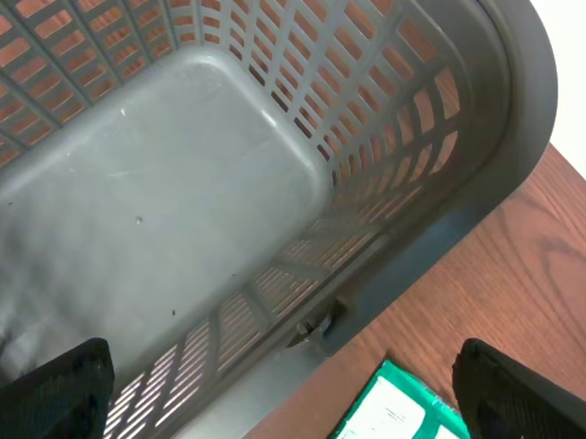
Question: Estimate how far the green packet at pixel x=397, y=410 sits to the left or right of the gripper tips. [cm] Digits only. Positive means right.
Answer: +11.9

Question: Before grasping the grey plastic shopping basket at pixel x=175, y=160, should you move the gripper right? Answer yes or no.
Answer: no

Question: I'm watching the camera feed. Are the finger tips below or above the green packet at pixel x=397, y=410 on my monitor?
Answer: above

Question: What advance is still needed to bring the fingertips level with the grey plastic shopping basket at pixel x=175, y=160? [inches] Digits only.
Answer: 13.0

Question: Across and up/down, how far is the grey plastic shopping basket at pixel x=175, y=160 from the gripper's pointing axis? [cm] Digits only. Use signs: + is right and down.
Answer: -11.2, +5.5

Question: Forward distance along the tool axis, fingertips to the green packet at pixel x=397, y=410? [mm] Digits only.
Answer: 209

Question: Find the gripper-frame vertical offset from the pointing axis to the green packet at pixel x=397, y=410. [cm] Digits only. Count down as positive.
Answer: +28.4

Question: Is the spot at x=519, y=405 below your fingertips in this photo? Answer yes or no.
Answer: yes

